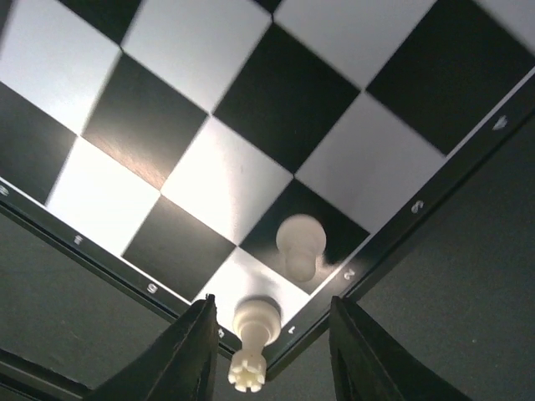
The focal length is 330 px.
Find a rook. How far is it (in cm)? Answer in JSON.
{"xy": [251, 342], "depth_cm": 10.6}
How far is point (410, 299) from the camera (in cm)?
13.0
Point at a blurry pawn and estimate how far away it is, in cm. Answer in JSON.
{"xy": [299, 243], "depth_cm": 9.7}
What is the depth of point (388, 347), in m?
0.06
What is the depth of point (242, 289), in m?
0.12
